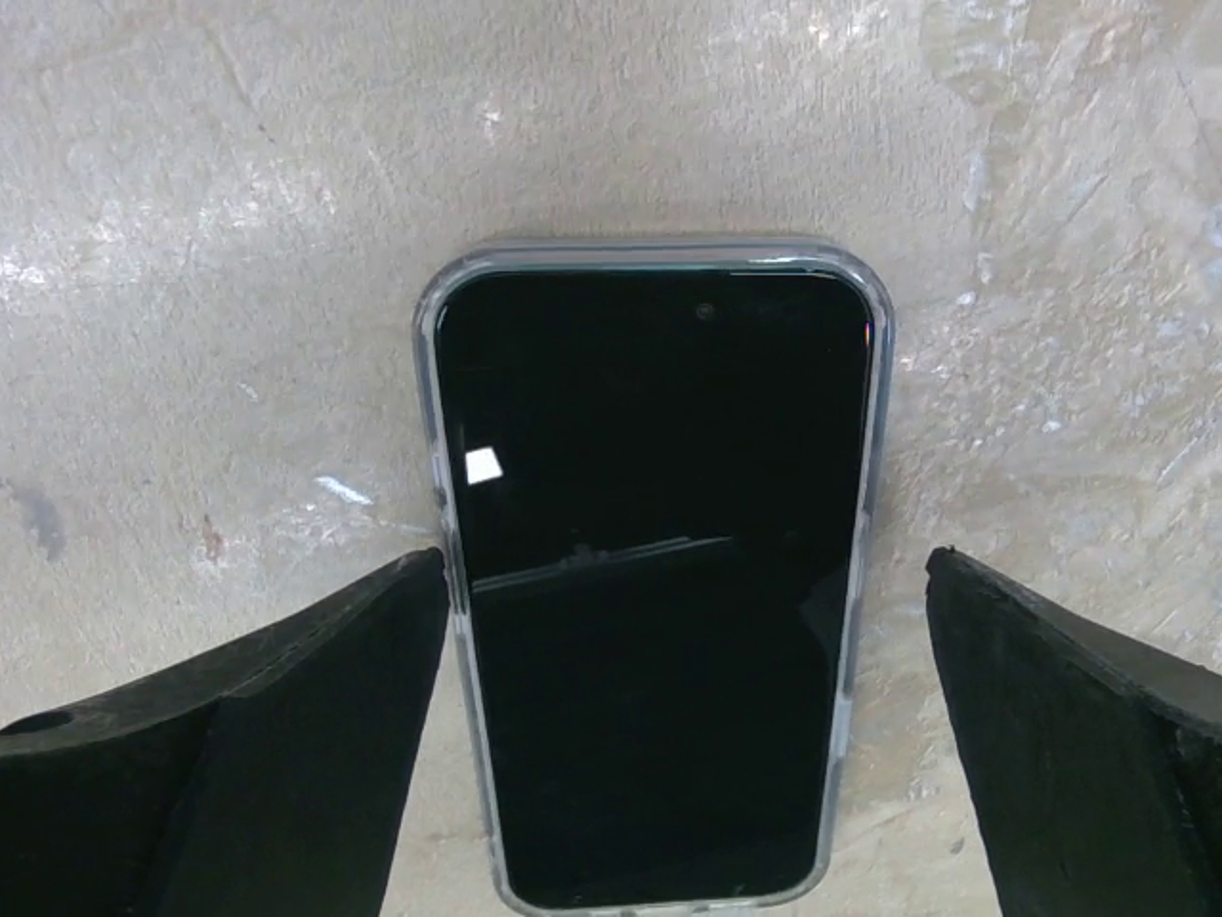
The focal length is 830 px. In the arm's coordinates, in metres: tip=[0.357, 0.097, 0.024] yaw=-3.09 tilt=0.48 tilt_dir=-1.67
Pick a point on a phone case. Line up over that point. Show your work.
Phone case: at (770, 256)
Spot straight below the gripper: (680, 600)
Error right in the picture ~ 0.015 m
Error up in the picture ~ 0.062 m
Picture right, in the arm's axes = (cos(yaw), sin(yaw)) = (cos(-3.09), sin(-3.09)) = (-0.999, -0.052)
Picture up, in the arm's axes = (-sin(yaw), cos(yaw)) = (0.052, -0.999)
Move = error right * picture right + error up * picture up = 0.015 * (-0.999, -0.052) + 0.062 * (0.052, -0.999) = (-0.012, -0.063) m
Target = tip + move = (0.357, 0.097) + (-0.012, -0.063) = (0.345, 0.034) m
Length of the move = sqrt((-0.012)**2 + (-0.063)**2) = 0.064 m
Lined up already (within 0.02 m)? 0.064 >= 0.02, so no
